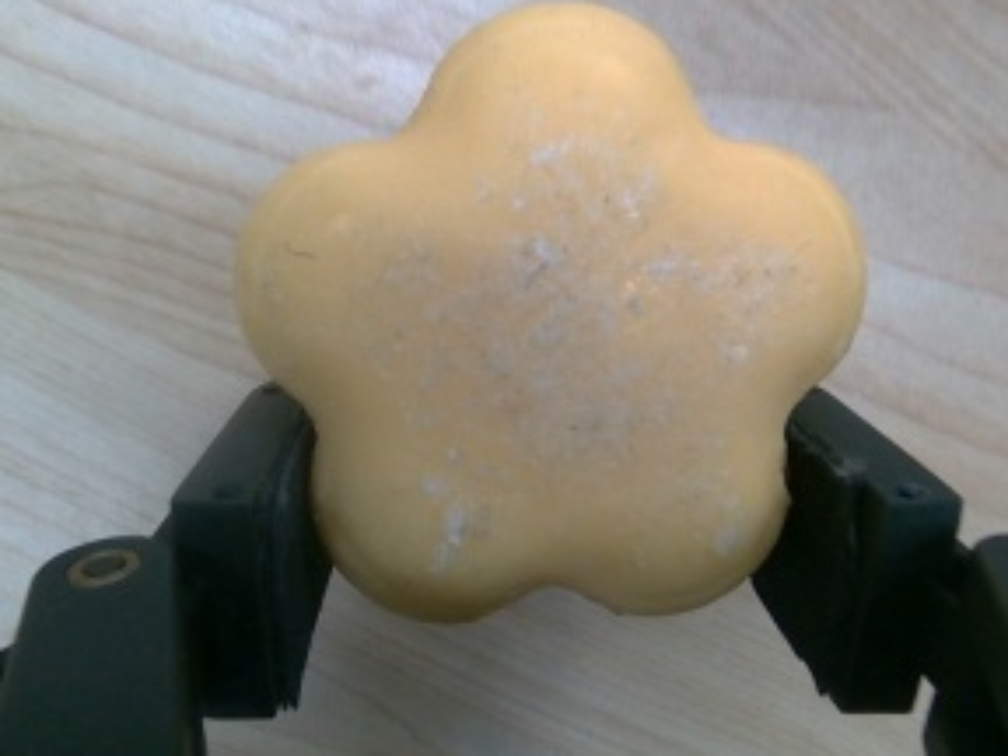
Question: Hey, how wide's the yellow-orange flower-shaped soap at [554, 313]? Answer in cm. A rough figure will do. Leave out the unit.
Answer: 6

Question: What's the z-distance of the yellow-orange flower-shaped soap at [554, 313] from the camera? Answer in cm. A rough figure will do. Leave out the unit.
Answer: 7

